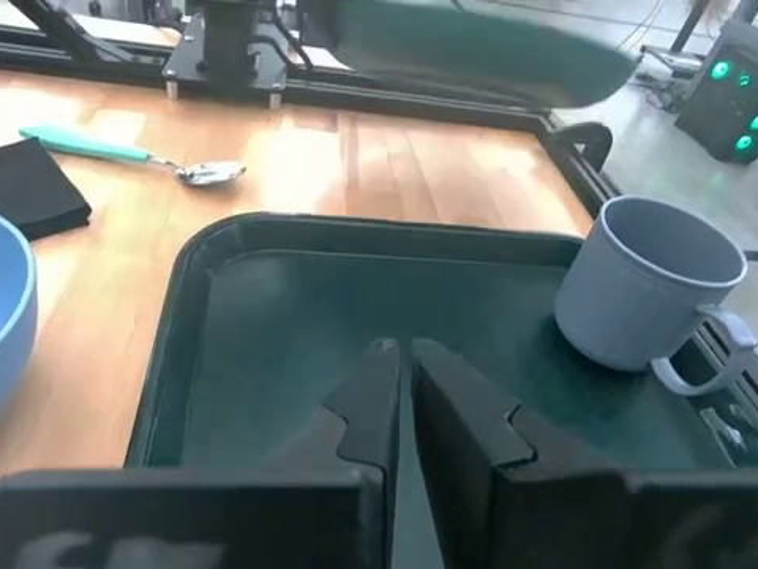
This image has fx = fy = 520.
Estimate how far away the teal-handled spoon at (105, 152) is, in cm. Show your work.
Physical size ~ 18.3 cm
Opposite edges: (21, 135), (235, 178)
Apparent size = sqrt((235 - 21)**2 + (178 - 135)**2) = 218 px
Distance from the camera = focal length * physical size / apparent size = 520 * 18.3 / 218 = 43.7 cm
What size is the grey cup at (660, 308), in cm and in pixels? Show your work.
Physical size ~ 10.5 cm
Opposite edges: (634, 370), (700, 219)
Apparent size = sqrt((700 - 634)**2 + (370 - 219)**2) = 165 px
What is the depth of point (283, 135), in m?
0.515
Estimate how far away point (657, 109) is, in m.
3.327
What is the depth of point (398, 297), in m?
0.366
